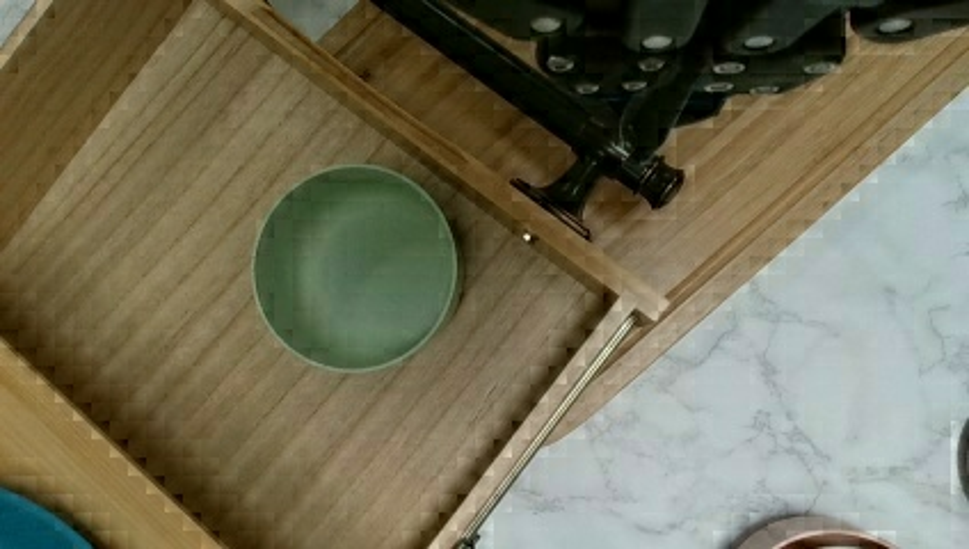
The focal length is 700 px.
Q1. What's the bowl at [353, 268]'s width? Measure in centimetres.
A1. 11.5 cm

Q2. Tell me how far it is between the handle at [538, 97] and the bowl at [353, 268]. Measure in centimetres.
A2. 14.9 cm

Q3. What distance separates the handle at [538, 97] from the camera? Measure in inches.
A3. 14.5 in

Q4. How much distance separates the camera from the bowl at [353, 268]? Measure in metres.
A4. 0.419 m

